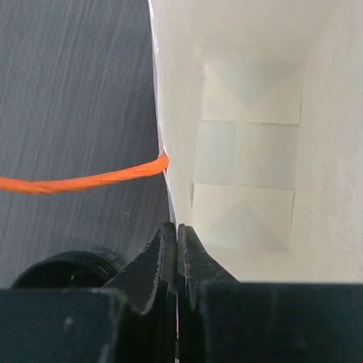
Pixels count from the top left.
Question: the camera and the point at (x=57, y=108) less than 30 cm apart? (Y/N)
Answer: N

Question: the camera and the point at (x=57, y=196) less than 20 cm apart? (Y/N)
Answer: N

Question: the camera and the point at (x=65, y=345) less than 5 cm apart? (Y/N)
Answer: Y

